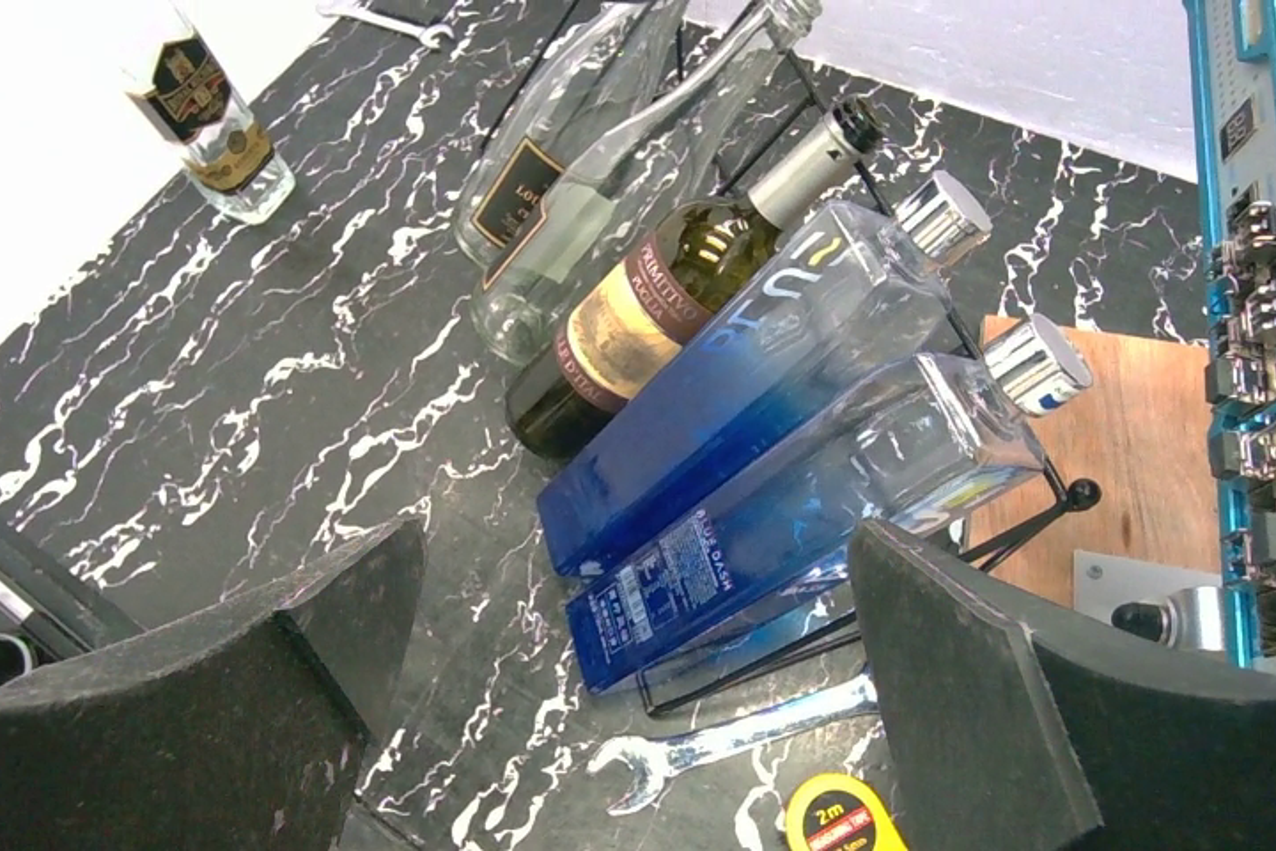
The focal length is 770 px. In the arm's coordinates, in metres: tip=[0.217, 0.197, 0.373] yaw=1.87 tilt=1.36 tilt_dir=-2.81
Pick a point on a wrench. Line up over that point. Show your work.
Wrench: at (656, 757)
Where the gripper would land: (702, 738)
Gap right in the picture ≈ -0.028 m
Gap up in the picture ≈ -0.010 m
Picture right, in the arm's axes = (cos(yaw), sin(yaw)) = (cos(1.87), sin(1.87)) = (-0.295, 0.956)
Picture up, in the arm's axes = (-sin(yaw), cos(yaw)) = (-0.956, -0.295)
Move = gap right × picture right + gap up × picture up = -0.028 × (-0.295, 0.956) + (-0.010) × (-0.956, -0.295) = (0.018, -0.024) m
Target = tip + move = (0.217, 0.197) + (0.018, -0.024) = (0.235, 0.173) m
Length of the move = √(0.018² + (-0.024)²) = 0.030 m
Lined up before the move (within 0.02 m)? 0.030 ≥ 0.02, so no
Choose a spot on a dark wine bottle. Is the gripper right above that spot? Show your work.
Dark wine bottle: at (656, 300)
Where the gripper would land: (702, 738)
Gap right in the picture ≈ -0.011 m
Gap up in the picture ≈ 0.209 m
Picture right, in the arm's axes = (cos(yaw), sin(yaw)) = (cos(1.87), sin(1.87)) = (-0.295, 0.956)
Picture up, in the arm's axes = (-sin(yaw), cos(yaw)) = (-0.956, -0.295)
Move = gap right × picture right + gap up × picture up = -0.011 × (-0.295, 0.956) + 0.209 × (-0.956, -0.295) = (-0.197, -0.072) m
Target = tip + move = (0.217, 0.197) + (-0.197, -0.072) = (0.020, 0.125) m
Length of the move = √((-0.197)² + (-0.072)²) = 0.210 m
Lined up (within 0.02 m)? 0.210 ≥ 0.02, so no
